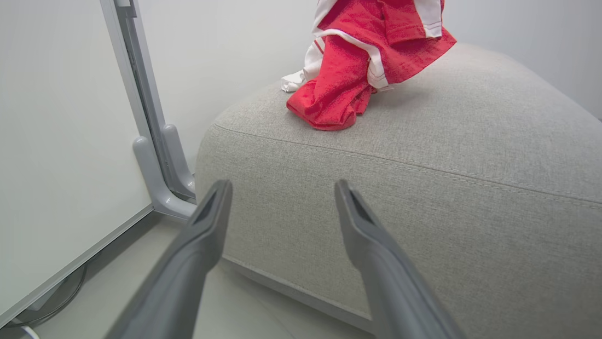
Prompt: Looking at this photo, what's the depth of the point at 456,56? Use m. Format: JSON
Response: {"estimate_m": 0.577}

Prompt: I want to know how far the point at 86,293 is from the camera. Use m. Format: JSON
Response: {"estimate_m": 0.500}

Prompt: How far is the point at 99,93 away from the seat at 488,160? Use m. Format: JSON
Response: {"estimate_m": 0.594}

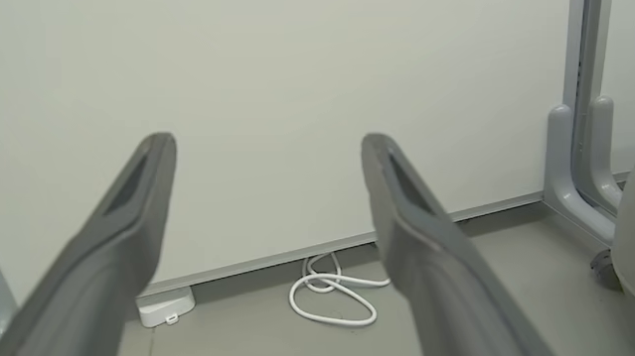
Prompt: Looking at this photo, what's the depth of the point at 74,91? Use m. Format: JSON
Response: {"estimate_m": 0.630}

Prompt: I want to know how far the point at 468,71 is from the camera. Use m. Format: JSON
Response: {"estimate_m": 0.761}

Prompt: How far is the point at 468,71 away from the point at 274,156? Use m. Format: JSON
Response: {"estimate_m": 0.330}

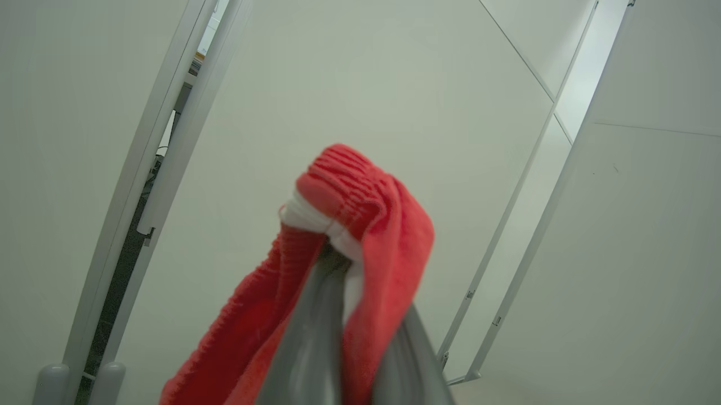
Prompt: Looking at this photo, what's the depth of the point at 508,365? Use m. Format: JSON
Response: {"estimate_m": 0.845}

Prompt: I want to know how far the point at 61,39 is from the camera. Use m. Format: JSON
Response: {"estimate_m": 0.314}

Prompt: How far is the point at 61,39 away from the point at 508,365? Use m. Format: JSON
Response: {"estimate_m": 1.227}

